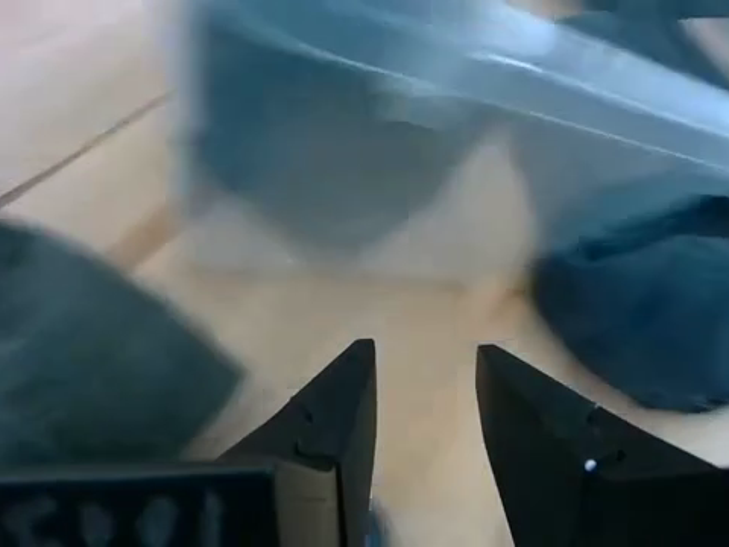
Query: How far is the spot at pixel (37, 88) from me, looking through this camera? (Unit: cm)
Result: Close to 19 cm.
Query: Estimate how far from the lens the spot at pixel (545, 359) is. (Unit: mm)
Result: I'd estimate 249 mm.
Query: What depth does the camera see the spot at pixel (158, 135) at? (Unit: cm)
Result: It's 20 cm away.
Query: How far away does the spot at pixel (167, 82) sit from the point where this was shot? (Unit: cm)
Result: The camera is 21 cm from the spot at pixel (167, 82).
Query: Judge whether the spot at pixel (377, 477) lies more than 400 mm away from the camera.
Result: No.
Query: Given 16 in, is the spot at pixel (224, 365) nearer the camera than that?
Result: Yes.
